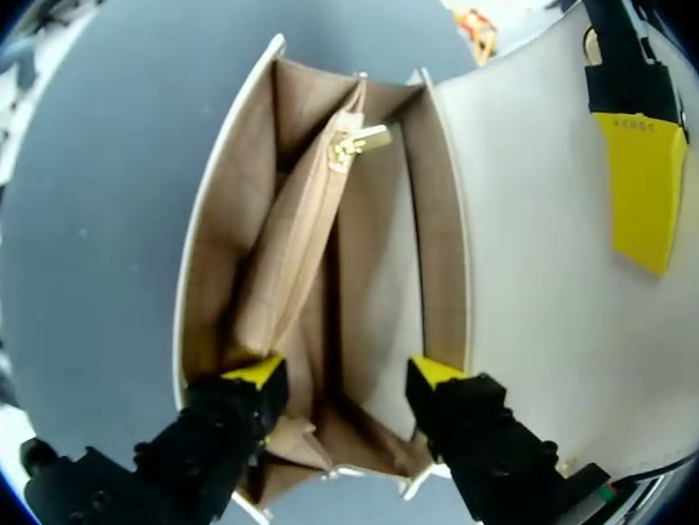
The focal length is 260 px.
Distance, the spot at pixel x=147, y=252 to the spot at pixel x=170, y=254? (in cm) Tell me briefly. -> Straight line: 1.8 cm.
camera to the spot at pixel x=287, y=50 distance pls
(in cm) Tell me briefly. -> About 19.1 cm.
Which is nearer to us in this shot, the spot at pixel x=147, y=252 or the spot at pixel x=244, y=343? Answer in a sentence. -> That would be the spot at pixel x=244, y=343.
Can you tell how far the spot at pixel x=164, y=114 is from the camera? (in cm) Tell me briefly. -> 14.0 cm, roughly.
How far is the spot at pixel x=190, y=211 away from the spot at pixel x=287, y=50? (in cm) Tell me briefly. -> About 19.0 cm apart.
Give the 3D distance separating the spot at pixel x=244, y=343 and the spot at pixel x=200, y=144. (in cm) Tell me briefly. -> About 15.6 cm apart.
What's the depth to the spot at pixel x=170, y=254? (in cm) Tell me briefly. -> Around 14.4 cm.
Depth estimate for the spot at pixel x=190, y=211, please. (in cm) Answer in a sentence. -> That's 15.2 cm.
